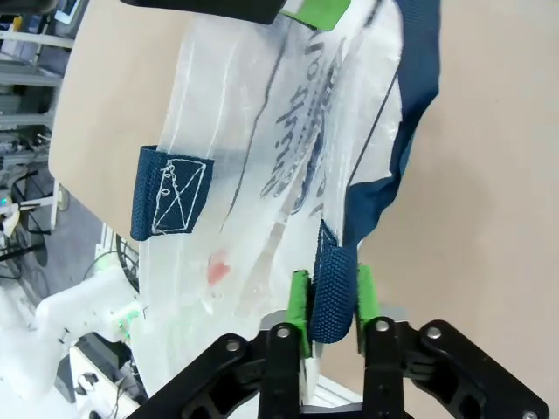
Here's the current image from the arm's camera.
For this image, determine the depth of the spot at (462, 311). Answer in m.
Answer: It's roughly 0.293 meters from the lens.
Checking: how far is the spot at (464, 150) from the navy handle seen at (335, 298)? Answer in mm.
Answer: ~256 millimeters
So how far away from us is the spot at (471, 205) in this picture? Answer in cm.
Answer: Somewhere near 28.2 centimeters.
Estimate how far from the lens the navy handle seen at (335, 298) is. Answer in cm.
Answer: That's 11.5 centimeters.
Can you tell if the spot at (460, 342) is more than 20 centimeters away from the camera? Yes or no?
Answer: No
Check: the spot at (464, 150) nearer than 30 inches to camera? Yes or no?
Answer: Yes
